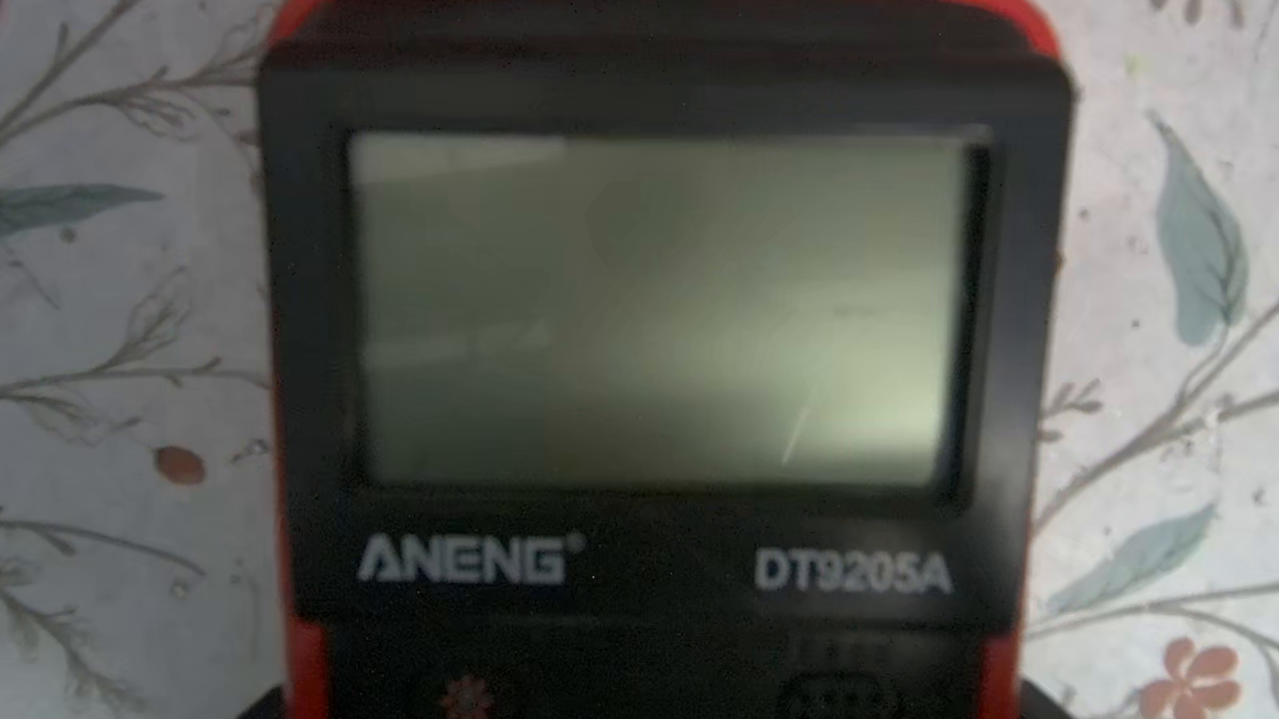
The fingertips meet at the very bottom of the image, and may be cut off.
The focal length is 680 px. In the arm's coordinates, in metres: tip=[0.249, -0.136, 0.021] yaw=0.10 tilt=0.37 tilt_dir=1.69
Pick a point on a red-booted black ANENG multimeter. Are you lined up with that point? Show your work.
Red-booted black ANENG multimeter: pixel (637, 703)
Going straight down, the gripper lands at: (640, 714)
Gap right in the image ≈ 0.000 m
Gap up in the image ≈ 0.017 m
Image right, in the arm's axes = (cos(yaw), sin(yaw)) = (cos(0.10), sin(0.10)) = (0.995, 0.100)
Image up, in the arm's axes = (-sin(yaw), cos(yaw)) = (-0.100, 0.995)
Move = gap right * image right + gap up * image up = 0.000 * (0.995, 0.100) + 0.017 * (-0.100, 0.995) = (-0.002, 0.017) m
Goal = tip + move = (0.249, -0.136) + (-0.002, 0.017) = (0.247, -0.119) m
Distance to move = sqrt((-0.002)^2 + 0.017^2) = 0.017 m
Lined up (within 0.02 m)? 0.017 < 0.02, so yes
